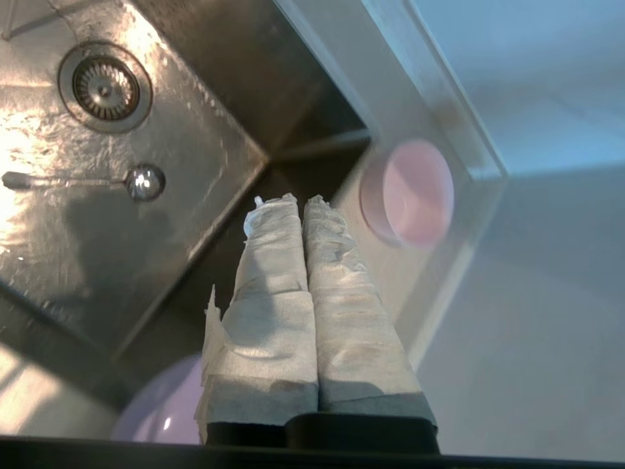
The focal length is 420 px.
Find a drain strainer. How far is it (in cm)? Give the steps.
Position in the image: (103, 79)
Opposite edges: (59, 87), (150, 87)
Size in the image = 150 - 59 = 91 px
True size: about 11.6 cm
Depth = focal length * true size / size in the image = 420 * 11.6 / 91 = 53.5 cm
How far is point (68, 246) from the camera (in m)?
0.518
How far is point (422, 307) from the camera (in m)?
0.528
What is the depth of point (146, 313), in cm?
56.2
